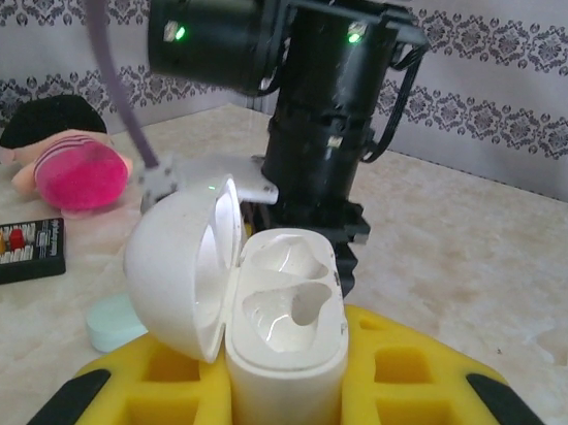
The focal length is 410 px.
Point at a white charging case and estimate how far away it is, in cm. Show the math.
Location: (267, 296)
Opposite edges: (157, 204), (339, 387)
Apparent size = √((339 − 157)² + (387 − 204)²) = 258 px
Physical size ≈ 4.3 cm
Distance from the camera = focal length × physical size ÷ apparent size = 410 × 4.3 ÷ 258 = 6.8 cm
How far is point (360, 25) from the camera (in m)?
0.199
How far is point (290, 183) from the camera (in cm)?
23.3
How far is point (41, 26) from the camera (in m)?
0.515
